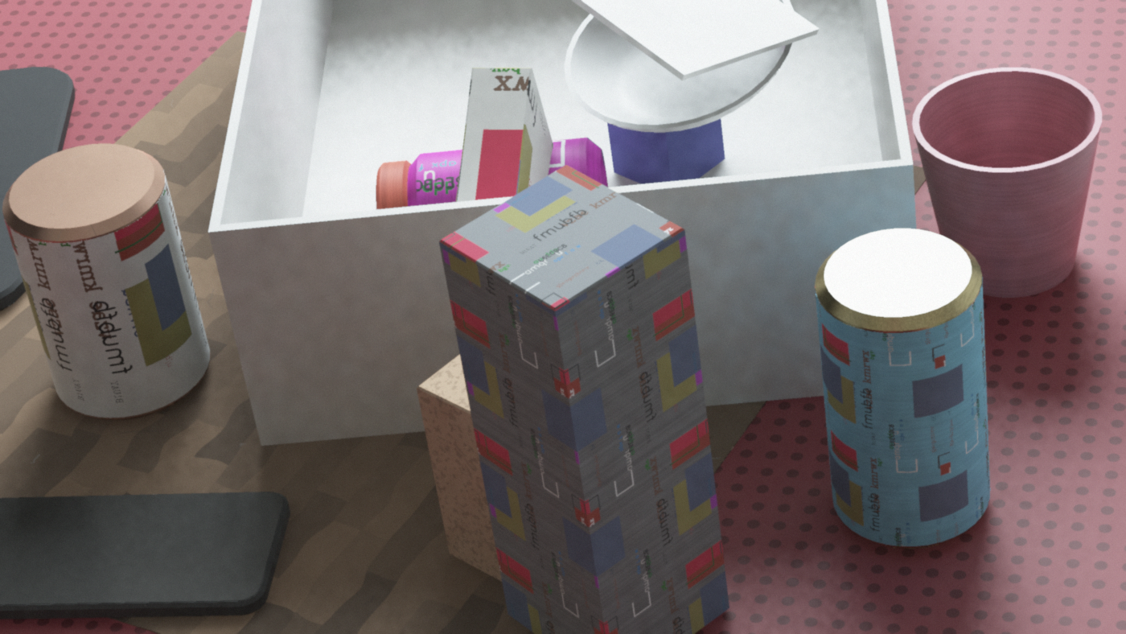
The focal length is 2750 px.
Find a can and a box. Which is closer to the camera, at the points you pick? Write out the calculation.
Can: at (108, 281), depth ≈ 122.1 cm
Box: at (589, 410), depth ≈ 101.3 cm
Compare the depths: 101.3 < 122.1
Answer: box
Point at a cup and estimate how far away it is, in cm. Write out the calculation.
Pixel: (1017, 203)
Edges: (994, 68), (1049, 288)
Apparent span = √((1049 − 994)² + (288 − 68)²) = 227 px
True span ≈ 10.5 cm
Distance = focal length × true span ÷ apparent span = 2750 × 10.5 ÷ 227 = 127.2 cm
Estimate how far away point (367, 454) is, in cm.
123.1
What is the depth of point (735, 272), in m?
1.184
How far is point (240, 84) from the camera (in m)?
1.265
